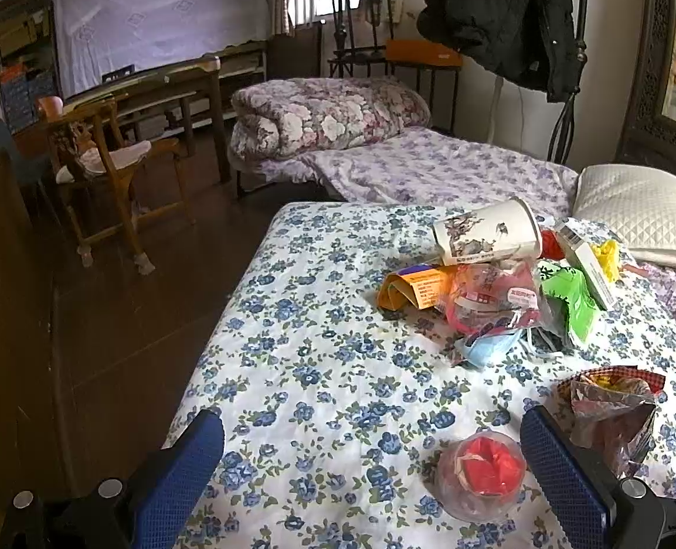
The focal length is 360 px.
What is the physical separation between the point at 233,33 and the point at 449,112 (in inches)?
86.68

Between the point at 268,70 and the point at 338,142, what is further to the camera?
the point at 268,70

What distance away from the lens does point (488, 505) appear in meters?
0.152

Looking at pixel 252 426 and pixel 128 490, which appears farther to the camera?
pixel 252 426

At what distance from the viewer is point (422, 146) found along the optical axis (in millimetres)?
1381

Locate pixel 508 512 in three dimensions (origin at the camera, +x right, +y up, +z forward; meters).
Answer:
(0.100, -0.141, 0.163)

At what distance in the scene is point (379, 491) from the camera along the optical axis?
18.6cm

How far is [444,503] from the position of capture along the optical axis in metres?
0.171

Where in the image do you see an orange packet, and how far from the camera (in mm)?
(417, 287), 273 mm

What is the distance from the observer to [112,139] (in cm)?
141.2

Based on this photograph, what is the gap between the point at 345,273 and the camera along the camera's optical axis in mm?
363

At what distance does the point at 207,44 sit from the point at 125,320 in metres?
2.648

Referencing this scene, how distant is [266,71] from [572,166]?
2919 millimetres

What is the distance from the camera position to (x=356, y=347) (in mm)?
283

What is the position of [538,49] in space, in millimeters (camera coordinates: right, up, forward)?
(648, 794, 919)

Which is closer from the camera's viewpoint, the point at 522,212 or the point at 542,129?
the point at 522,212

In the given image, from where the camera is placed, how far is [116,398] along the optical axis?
2.808 ft

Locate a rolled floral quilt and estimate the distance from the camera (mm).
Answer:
[326, 111], 1260 mm

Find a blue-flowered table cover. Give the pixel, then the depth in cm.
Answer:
(314, 381), 25.9 cm

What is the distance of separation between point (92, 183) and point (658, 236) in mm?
1631
